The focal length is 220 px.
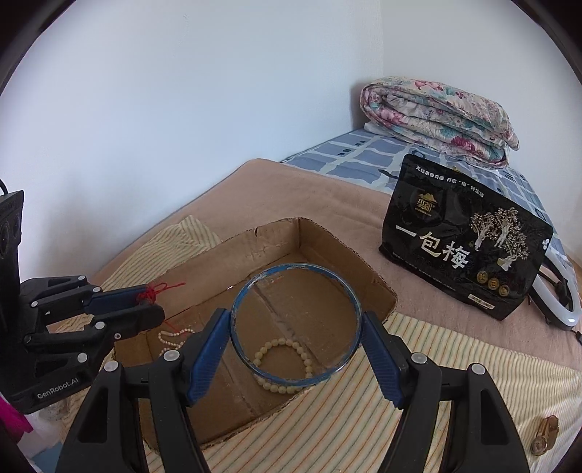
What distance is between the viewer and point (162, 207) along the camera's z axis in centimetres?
41.5

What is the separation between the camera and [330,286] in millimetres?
270

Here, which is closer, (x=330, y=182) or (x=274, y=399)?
(x=274, y=399)

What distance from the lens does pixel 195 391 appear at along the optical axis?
0.07 meters

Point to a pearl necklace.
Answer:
[175, 334]

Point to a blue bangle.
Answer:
(240,349)

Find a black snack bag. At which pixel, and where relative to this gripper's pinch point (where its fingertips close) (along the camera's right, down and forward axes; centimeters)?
[462, 240], offset (21.4, -5.2, 9.5)

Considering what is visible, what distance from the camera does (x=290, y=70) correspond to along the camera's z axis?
504 millimetres

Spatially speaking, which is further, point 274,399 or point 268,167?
point 268,167

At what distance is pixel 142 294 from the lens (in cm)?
13.8

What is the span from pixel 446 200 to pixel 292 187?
314mm

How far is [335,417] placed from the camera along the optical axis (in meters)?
0.17

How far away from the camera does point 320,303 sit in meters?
0.25

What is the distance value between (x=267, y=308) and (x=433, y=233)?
229 millimetres

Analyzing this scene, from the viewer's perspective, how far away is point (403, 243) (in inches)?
11.06

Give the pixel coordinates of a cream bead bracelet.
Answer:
[280, 364]

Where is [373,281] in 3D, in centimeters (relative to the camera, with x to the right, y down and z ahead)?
(8.1, 2.9, 21.3)

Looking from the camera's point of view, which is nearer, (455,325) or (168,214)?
(455,325)

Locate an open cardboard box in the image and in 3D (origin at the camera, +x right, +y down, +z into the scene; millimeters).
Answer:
(232, 251), at (-71, -1, 260)

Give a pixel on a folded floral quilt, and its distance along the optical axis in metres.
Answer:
[437,115], 0.662 metres

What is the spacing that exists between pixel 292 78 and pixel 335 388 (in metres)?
0.74

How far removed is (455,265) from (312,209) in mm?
266

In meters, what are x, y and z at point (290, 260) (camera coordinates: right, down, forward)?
(-0.002, 0.011, 0.302)
